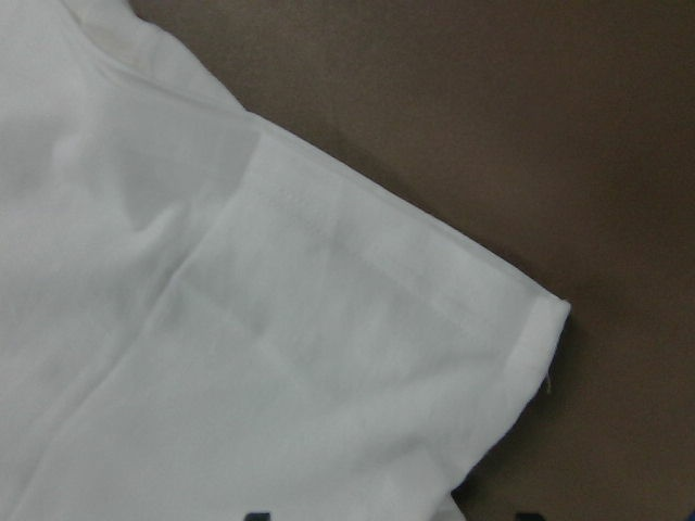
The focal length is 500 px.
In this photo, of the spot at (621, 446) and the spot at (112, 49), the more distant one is the spot at (112, 49).
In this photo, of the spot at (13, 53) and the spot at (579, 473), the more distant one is the spot at (13, 53).
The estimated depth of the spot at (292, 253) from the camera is 0.180 meters.
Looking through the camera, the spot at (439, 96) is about 0.171 meters away.
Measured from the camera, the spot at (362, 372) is 0.174 meters away.
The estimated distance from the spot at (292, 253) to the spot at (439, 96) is 0.075 meters.
